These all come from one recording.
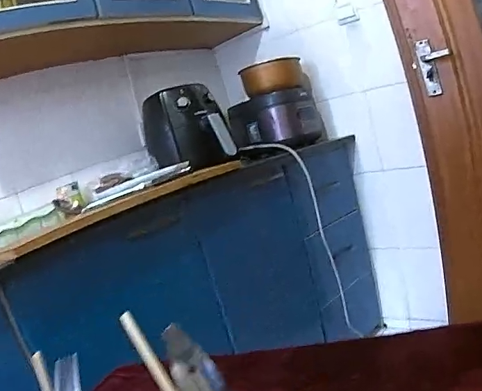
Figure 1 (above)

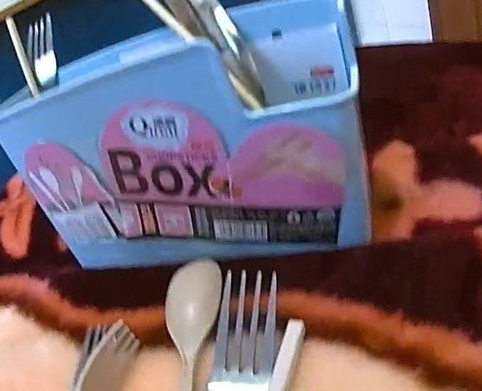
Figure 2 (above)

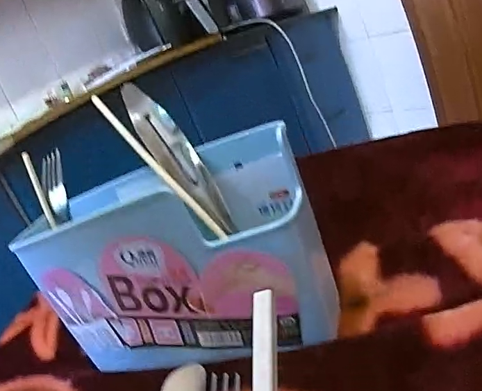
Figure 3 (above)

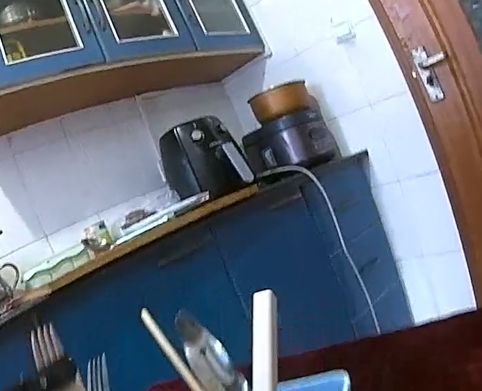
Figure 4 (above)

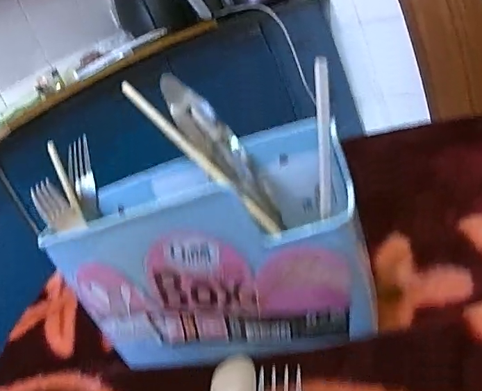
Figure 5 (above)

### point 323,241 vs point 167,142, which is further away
Point 167,142.

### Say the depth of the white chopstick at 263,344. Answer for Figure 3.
0.4 ft.

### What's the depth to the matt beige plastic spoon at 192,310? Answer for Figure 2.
0.6 ft.

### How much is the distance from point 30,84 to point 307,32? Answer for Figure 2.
0.6 ft.

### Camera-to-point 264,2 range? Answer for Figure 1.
5.2 ft.

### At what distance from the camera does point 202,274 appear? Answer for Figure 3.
0.7 ft.

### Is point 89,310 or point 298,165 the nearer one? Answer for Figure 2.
Point 298,165.

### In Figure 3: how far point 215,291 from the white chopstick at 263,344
0.3 ft.

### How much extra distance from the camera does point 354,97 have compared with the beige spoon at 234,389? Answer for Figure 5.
4.6 ft.

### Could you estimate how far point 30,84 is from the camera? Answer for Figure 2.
0.8 ft.

